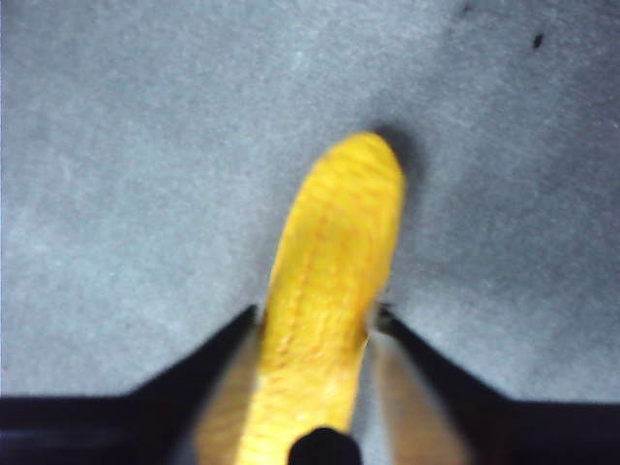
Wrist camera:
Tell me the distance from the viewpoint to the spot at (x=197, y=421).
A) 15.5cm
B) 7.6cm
B) 7.6cm

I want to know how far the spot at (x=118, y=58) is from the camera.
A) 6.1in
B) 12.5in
A) 6.1in

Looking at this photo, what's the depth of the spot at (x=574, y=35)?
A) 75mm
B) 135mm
B) 135mm

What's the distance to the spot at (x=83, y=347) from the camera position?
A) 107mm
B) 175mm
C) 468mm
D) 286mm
B) 175mm

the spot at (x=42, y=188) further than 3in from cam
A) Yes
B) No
A) Yes

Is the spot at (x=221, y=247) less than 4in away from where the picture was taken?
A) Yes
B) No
B) No

